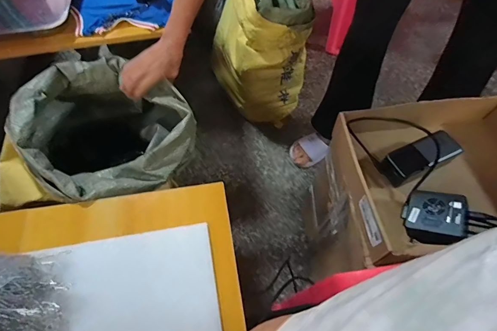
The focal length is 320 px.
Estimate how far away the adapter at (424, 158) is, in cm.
64.6
